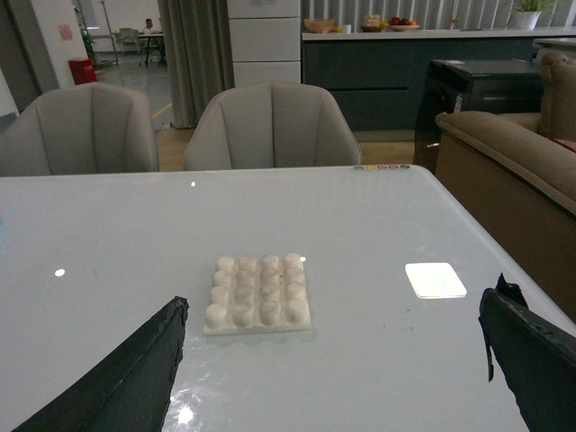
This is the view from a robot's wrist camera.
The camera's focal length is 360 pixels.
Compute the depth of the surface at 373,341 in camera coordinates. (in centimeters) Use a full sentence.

The surface at 373,341 has a depth from the camera of 42.3 centimeters.

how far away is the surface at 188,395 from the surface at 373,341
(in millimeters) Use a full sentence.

The estimated distance from the surface at 188,395 to the surface at 373,341 is 215 millimeters.

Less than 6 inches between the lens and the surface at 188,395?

no

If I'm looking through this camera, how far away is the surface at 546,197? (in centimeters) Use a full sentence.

The range from the camera to the surface at 546,197 is 107.2 centimeters.

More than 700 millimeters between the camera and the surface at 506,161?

yes

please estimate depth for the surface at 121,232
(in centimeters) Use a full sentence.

Looking through the camera, the surface at 121,232 is about 65.1 centimeters away.

